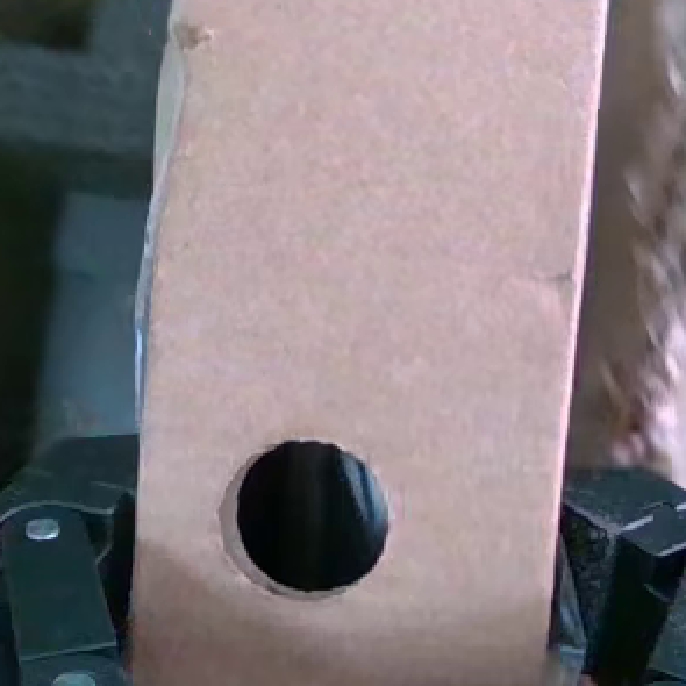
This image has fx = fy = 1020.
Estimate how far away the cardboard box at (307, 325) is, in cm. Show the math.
Physical size ≈ 4.9 cm
Edges: (149, 312), (573, 348)
Size in the image = √((573 − 149)² + (348 − 312)²) = 426 px
Distance = focal length × physical size ÷ size in the image = 1020 × 4.9 ÷ 426 = 11.7 cm
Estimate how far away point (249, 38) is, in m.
0.118
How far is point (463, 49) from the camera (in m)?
0.116
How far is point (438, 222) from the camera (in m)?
0.117
